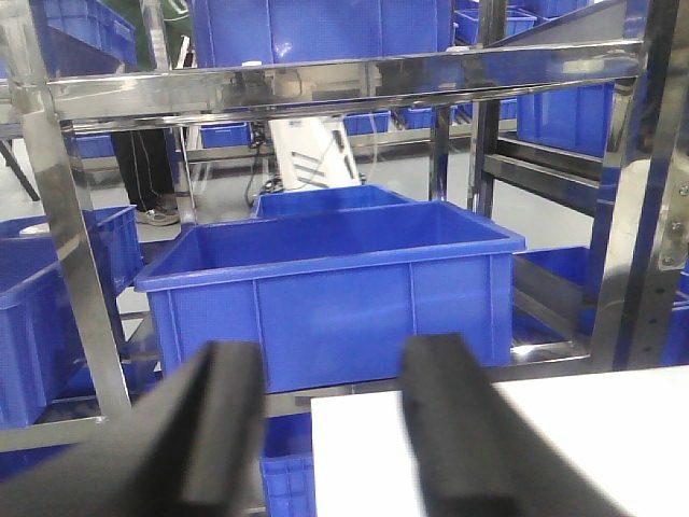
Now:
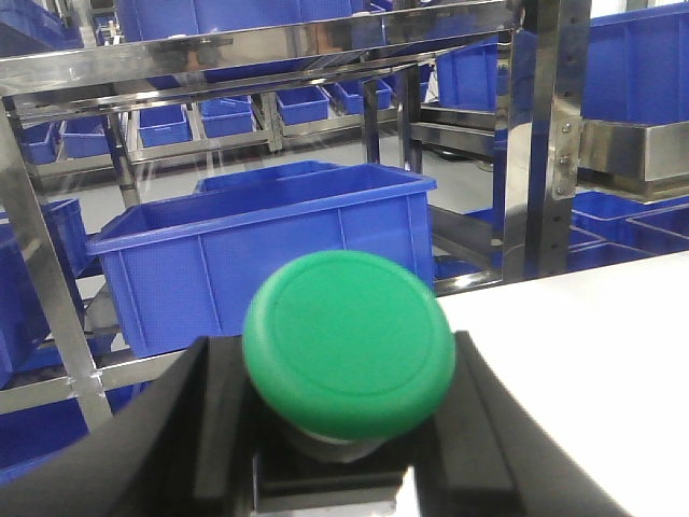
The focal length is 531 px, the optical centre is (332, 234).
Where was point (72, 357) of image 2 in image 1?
[108, 395]
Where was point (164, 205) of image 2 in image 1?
[218, 229]
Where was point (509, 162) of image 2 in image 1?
[615, 225]
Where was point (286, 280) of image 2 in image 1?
moved
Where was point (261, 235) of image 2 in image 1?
[321, 285]
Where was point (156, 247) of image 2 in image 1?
[207, 289]
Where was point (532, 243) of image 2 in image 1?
[627, 315]
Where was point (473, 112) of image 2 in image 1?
[559, 152]
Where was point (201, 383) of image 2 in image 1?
on the gripper
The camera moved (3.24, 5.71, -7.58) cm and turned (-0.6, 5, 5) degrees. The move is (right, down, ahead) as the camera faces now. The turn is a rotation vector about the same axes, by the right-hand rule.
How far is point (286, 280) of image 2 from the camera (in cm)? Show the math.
In image 1: it moved, so can't triangulate
Estimated depth ≈ 9.3 cm
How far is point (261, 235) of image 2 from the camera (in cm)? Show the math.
In image 1: (321, 285)
Lens distortion: small
Without the rotation = (321, 285) rotated by (0.6, -5, -5) degrees = (279, 282)
Parallax in y = 282 - 235 = 47 px
Pixels from centre = 282 - 234 = 48 px
Depth = (focal length · move down - pixels from centre · move ahead) / parallax = (531 · 5.71 - 48 · (-7.58)) / 47 = (3032.01 - (-363.84)) / 47 = 3395.85 / 47 = 72.3 cm
